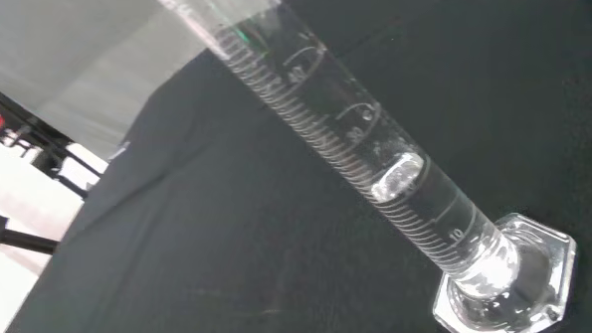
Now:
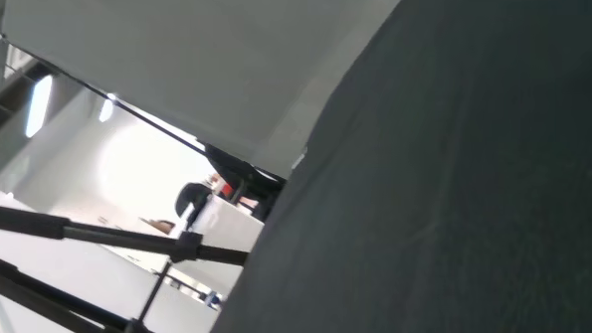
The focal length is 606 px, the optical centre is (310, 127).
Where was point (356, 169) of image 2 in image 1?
[192, 208]
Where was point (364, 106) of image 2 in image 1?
[200, 135]
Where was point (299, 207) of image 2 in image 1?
[122, 217]
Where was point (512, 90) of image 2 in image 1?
[342, 214]
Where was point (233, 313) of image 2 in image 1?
[38, 310]
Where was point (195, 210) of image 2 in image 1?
out of view
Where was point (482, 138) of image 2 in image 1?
[314, 246]
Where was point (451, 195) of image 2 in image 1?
[286, 288]
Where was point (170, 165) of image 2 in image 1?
out of view
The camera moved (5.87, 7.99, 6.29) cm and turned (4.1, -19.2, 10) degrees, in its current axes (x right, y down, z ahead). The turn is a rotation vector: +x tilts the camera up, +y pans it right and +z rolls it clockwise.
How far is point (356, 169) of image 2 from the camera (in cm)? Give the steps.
Same point in image 1: (192, 208)
Lens distortion: small
Without the rotation = (192, 208) rotated by (-4.1, 19.2, -10) degrees = (416, 254)
Parallax in y = 254 - 169 = 85 px
Pixels from centre = 254 - 127 = 127 px
Depth = (focal length * move down - pixels from centre * move ahead) / parallax = (606 * 7.99 - 127 * 6.29) / 85 = (4841.94 - 798.83) / 85 = 4043.11 / 85 = 47.6 cm
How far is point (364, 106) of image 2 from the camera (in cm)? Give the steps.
Same point in image 1: (200, 135)
Lens distortion: small
Without the rotation = (200, 135) rotated by (-4.1, 19.2, -10) degrees = (411, 180)
Parallax in y = 180 - 106 = 74 px
Pixels from centre = 180 - 127 = 53 px
Depth = (focal length * move down - pixels from centre * move ahead) / parallax = (606 * 7.99 - 53 * 6.29) / 74 = (4841.94 - 333.37) / 74 = 4508.57 / 74 = 60.9 cm
